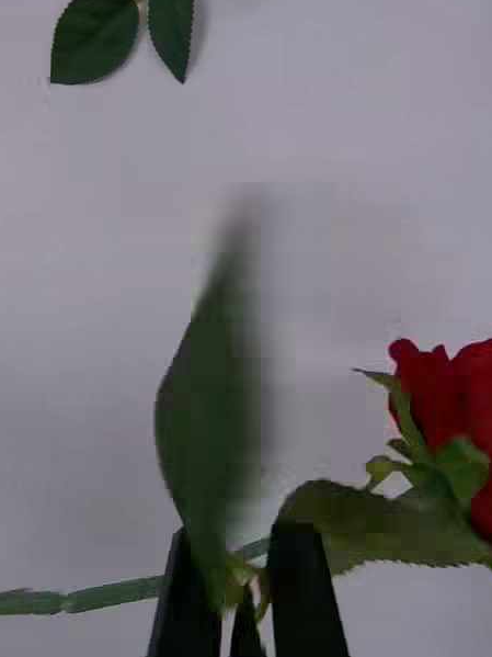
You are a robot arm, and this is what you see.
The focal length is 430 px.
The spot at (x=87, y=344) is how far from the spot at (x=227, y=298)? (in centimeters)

About 11.1cm, straight-line.

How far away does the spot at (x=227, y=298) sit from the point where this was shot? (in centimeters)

The depth is 26.9cm.

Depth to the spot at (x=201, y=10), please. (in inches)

The spot at (x=201, y=10) sits about 9.8in away.

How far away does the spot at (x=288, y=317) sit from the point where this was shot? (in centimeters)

Around 26.0cm.

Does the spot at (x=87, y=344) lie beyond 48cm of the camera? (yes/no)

No.

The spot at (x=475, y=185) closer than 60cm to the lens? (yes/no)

Yes.

